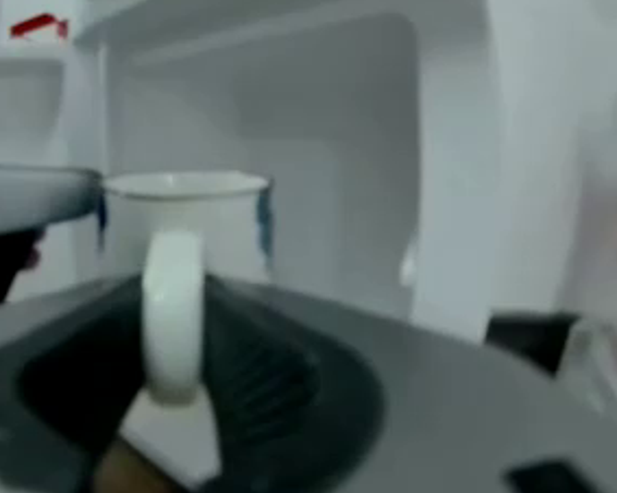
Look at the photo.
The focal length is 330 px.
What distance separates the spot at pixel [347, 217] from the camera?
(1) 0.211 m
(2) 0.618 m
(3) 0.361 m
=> (3) 0.361 m
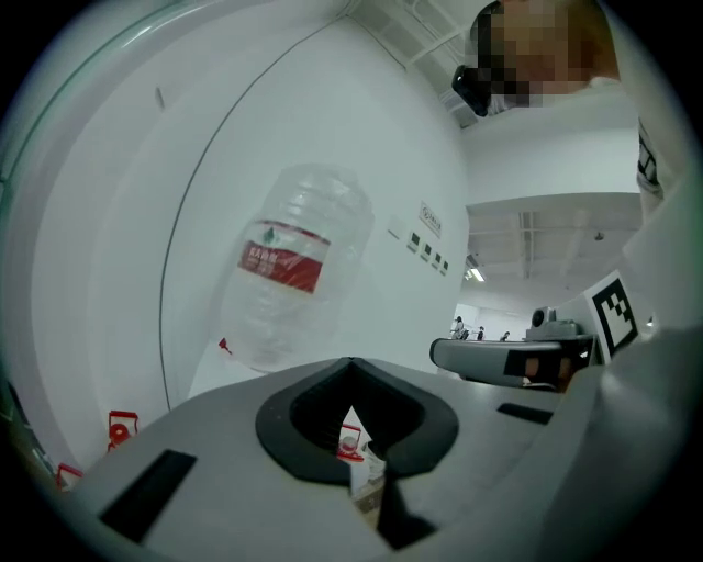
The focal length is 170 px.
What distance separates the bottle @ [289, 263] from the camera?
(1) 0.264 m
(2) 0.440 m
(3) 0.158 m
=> (1) 0.264 m
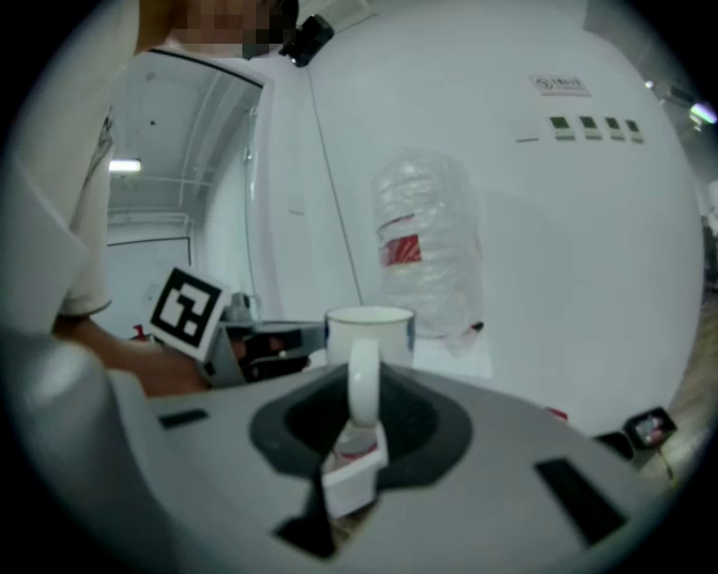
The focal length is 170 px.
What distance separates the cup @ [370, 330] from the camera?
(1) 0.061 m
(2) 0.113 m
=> (2) 0.113 m
